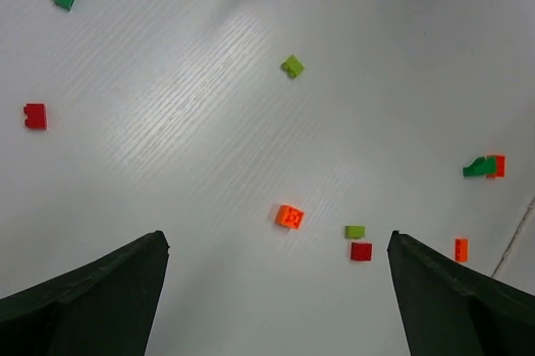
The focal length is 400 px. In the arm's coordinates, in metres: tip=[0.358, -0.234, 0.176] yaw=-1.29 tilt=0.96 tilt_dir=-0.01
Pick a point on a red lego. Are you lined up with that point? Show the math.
Red lego: at (36, 111)
Spot straight below the gripper: (199, 225)
Offset right in the picture ≈ -0.106 m
Offset up in the picture ≈ 0.076 m
Picture right, in the arm's axes = (cos(yaw), sin(yaw)) = (cos(-1.29), sin(-1.29)) = (0.277, -0.961)
Picture up, in the arm's axes = (-sin(yaw), cos(yaw)) = (0.961, 0.277)
Move = offset right × picture right + offset up × picture up = -0.106 × (0.277, -0.961) + 0.076 × (0.961, 0.277) = (0.044, 0.123) m
Goal = tip + move = (0.358, -0.234) + (0.044, 0.123) = (0.402, -0.111) m
Length of the move = √(0.044² + 0.123²) = 0.131 m
Lined up (within 0.02 m)? 0.131 ≥ 0.02, so no
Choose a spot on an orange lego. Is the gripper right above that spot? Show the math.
Orange lego: at (288, 216)
Spot straight below the gripper: (199, 225)
Offset right in the picture ≈ 0.069 m
Offset up in the picture ≈ 0.006 m
Picture right, in the arm's axes = (cos(yaw), sin(yaw)) = (cos(-1.29), sin(-1.29)) = (0.277, -0.961)
Picture up, in the arm's axes = (-sin(yaw), cos(yaw)) = (0.961, 0.277)
Move = offset right × picture right + offset up × picture up = 0.069 × (0.277, -0.961) + 0.006 × (0.961, 0.277) = (0.025, -0.065) m
Goal = tip + move = (0.358, -0.234) + (0.025, -0.065) = (0.383, -0.299) m
Length of the move = √(0.025² + (-0.065)²) = 0.070 m
Lined up (within 0.02 m)? 0.070 ≥ 0.02, so no
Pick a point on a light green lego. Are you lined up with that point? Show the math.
Light green lego: at (293, 68)
Spot straight below the gripper: (199, 225)
Offset right in the picture ≈ 0.074 m
Offset up in the picture ≈ 0.127 m
Picture right, in the arm's axes = (cos(yaw), sin(yaw)) = (cos(-1.29), sin(-1.29)) = (0.277, -0.961)
Picture up, in the arm's axes = (-sin(yaw), cos(yaw)) = (0.961, 0.277)
Move = offset right × picture right + offset up × picture up = 0.074 × (0.277, -0.961) + 0.127 × (0.961, 0.277) = (0.143, -0.036) m
Goal = tip + move = (0.358, -0.234) + (0.143, -0.036) = (0.501, -0.270) m
Length of the move = √(0.143² + (-0.036)²) = 0.147 m
Lined up (within 0.02 m)? 0.147 ≥ 0.02, so no
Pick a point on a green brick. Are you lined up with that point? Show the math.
Green brick: at (353, 231)
Spot straight below the gripper: (199, 225)
Offset right in the picture ≈ 0.134 m
Offset up in the picture ≈ -0.008 m
Picture right, in the arm's axes = (cos(yaw), sin(yaw)) = (cos(-1.29), sin(-1.29)) = (0.277, -0.961)
Picture up, in the arm's axes = (-sin(yaw), cos(yaw)) = (0.961, 0.277)
Move = offset right × picture right + offset up × picture up = 0.134 × (0.277, -0.961) + (-0.008) × (0.961, 0.277) = (0.029, -0.131) m
Goal = tip + move = (0.358, -0.234) + (0.029, -0.131) = (0.387, -0.365) m
Length of the move = √(0.029² + (-0.131)²) = 0.134 m
Lined up (within 0.02 m)? 0.134 ≥ 0.02, so no
